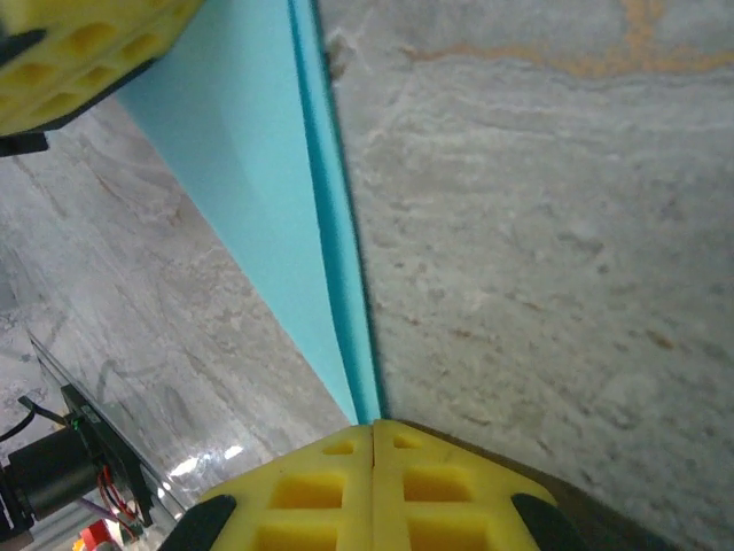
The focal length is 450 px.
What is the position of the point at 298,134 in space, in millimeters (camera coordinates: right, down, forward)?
(-13, -27, 86)

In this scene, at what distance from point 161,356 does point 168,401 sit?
0.100 ft

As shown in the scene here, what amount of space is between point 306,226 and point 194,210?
0.176 feet

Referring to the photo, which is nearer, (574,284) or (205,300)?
(574,284)

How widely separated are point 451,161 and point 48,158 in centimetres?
24.7

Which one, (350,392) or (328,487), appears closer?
(328,487)

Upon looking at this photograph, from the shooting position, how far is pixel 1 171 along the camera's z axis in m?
0.340

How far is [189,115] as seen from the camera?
11.1cm

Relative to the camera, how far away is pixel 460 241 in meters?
0.069

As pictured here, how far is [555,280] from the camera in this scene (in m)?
0.061

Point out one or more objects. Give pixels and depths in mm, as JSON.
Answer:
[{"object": "paper", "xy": [338, 264], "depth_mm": 90}]

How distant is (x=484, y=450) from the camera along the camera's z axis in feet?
0.263

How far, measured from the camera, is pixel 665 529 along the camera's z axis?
0.200 feet

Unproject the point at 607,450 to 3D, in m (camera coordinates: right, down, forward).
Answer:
(0.034, 0.025, 0.063)

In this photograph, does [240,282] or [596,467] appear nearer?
[596,467]

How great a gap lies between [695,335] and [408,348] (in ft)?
0.151

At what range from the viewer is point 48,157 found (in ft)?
0.755

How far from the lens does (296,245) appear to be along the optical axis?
3.89 inches
